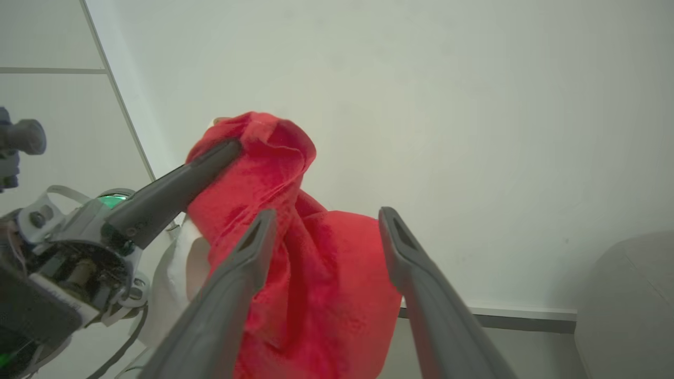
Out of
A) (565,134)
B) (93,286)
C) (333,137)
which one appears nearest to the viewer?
(93,286)

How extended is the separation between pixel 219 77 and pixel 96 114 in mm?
362

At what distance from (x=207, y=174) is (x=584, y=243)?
2.303 ft

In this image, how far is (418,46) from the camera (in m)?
0.50

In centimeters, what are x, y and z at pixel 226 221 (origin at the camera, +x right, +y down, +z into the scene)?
(-6.4, 2.0, 15.2)

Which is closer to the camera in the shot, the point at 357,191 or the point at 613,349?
the point at 613,349

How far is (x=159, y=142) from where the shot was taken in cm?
84.1

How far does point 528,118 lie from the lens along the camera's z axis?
0.47m

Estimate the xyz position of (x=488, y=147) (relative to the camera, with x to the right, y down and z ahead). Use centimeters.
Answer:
(30.8, -8.4, 51.8)

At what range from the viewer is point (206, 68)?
69.3 centimetres

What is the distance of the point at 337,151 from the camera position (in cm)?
64.6

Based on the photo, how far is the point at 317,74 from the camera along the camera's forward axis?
1.936ft

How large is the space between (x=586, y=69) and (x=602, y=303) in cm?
37.8

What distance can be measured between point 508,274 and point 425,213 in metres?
0.24

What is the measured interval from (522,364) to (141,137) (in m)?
1.16

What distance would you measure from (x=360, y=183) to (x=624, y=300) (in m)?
0.49

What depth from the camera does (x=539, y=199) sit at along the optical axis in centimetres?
51.7

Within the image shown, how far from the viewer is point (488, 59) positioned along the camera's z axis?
18.24 inches

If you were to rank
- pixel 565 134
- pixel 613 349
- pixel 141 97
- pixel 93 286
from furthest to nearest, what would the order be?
pixel 141 97 → pixel 565 134 → pixel 613 349 → pixel 93 286

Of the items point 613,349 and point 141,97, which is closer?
point 613,349

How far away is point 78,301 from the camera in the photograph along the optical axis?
0.447 ft

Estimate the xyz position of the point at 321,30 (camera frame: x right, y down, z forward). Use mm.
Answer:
(-30, -338, 549)

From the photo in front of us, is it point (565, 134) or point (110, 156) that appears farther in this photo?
point (110, 156)
